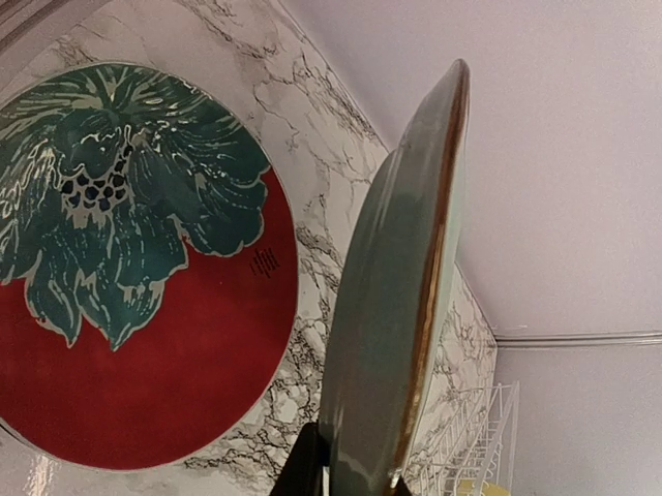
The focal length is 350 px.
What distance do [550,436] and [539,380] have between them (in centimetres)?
17.3

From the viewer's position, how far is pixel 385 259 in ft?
0.22

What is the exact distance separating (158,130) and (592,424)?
1.09m

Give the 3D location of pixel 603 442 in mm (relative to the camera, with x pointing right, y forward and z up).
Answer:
(710, 650, -502)

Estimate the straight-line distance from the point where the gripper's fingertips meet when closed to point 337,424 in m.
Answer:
0.03

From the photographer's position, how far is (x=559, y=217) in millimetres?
486

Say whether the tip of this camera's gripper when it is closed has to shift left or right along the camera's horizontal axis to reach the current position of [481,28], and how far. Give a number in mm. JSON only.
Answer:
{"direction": "right", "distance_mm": 148}

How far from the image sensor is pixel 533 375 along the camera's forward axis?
34.60 inches

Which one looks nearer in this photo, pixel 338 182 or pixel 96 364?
pixel 96 364

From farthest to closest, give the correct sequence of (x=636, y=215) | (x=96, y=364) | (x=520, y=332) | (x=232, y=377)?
(x=520, y=332) > (x=636, y=215) > (x=232, y=377) > (x=96, y=364)

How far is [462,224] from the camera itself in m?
0.57

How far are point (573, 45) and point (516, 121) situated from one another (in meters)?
0.12

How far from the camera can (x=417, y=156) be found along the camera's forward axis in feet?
0.22

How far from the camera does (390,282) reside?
64 millimetres

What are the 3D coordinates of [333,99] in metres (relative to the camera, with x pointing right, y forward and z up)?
(-0.004, 0.359, 0.170)

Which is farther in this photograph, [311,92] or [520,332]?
[520,332]

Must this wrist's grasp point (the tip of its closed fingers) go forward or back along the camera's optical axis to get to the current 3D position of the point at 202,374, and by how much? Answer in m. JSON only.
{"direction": "forward", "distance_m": 0.089}

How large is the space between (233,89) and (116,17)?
110mm

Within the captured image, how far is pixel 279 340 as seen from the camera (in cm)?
22.2

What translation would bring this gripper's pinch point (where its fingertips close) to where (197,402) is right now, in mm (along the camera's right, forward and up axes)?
(-80, 81, -30)

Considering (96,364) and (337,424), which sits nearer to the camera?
(337,424)

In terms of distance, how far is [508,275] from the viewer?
2.220 feet

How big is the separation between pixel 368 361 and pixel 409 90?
395mm

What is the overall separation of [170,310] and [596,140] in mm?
490

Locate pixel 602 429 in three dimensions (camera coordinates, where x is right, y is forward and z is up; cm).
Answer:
(71.5, 67.3, -47.1)

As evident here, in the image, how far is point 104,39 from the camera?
0.523 feet

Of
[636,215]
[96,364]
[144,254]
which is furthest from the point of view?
[636,215]
